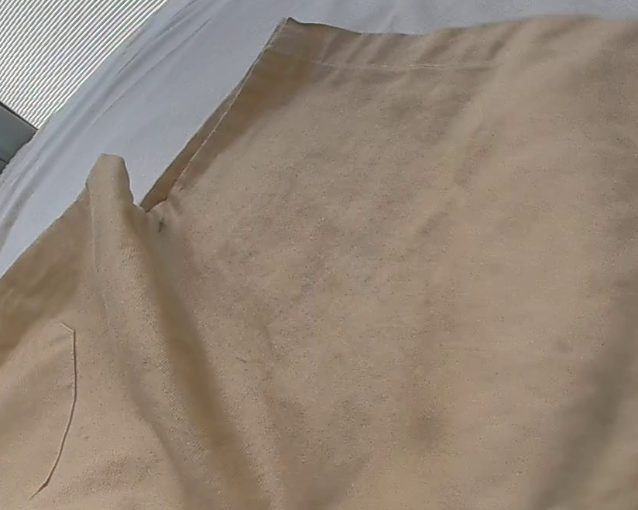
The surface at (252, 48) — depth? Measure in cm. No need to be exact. Roughly 29 centimetres.
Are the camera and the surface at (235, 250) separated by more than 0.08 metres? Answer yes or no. yes
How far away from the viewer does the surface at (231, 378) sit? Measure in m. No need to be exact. Close to 0.14 metres.
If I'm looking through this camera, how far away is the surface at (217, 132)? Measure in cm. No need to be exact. The camera is 21 centimetres from the surface at (217, 132).
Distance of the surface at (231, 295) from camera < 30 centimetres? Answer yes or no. yes
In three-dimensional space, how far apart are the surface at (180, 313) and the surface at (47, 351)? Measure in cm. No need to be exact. Estimated: 10 centimetres.
